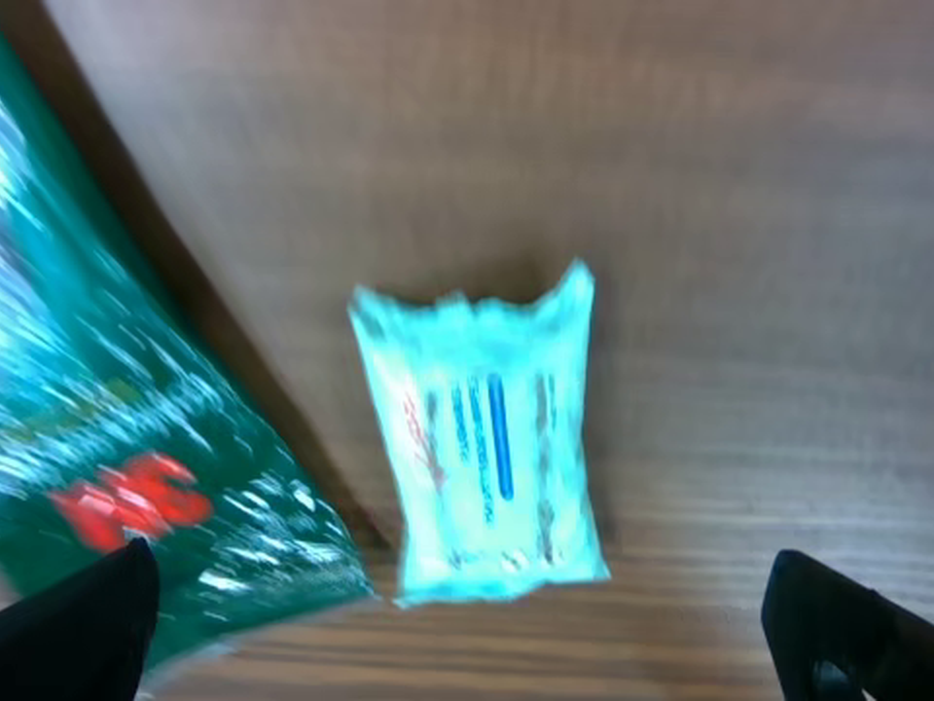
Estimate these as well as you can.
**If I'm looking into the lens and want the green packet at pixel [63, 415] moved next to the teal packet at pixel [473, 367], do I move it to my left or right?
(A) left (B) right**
A

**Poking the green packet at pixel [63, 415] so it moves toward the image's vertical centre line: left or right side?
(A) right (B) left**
B

